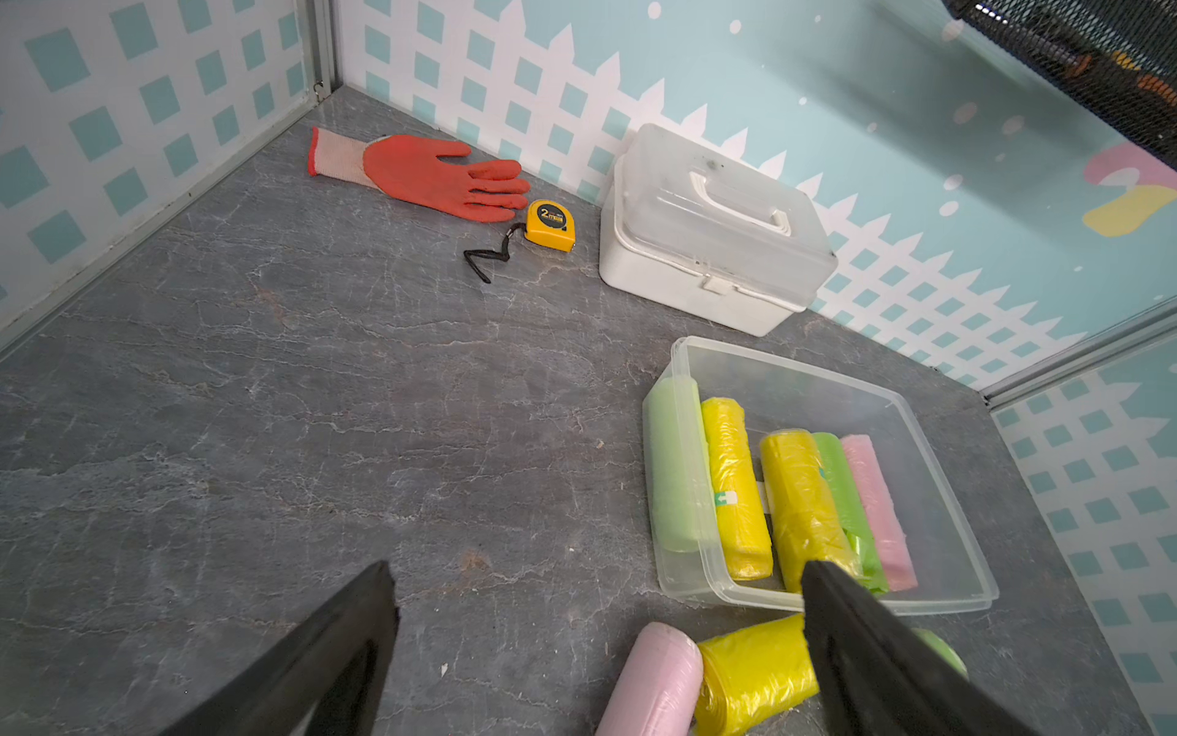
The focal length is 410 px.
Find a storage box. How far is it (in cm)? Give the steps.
Location: (713, 238)
Edges: (606, 194), (819, 285)
Size in the image = √((819 - 606)² + (285 - 194)²) = 232 px
Physical size ≈ 26.9 cm
Depth = focal length × physical size / size in the image = 410 × 26.9 / 232 = 47.5 cm
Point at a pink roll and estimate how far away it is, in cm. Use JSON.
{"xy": [656, 691], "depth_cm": 25.4}
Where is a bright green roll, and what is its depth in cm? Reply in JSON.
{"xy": [835, 468], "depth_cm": 41.9}
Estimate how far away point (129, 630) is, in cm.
21.2
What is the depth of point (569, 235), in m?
0.480
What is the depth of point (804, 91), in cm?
48.7
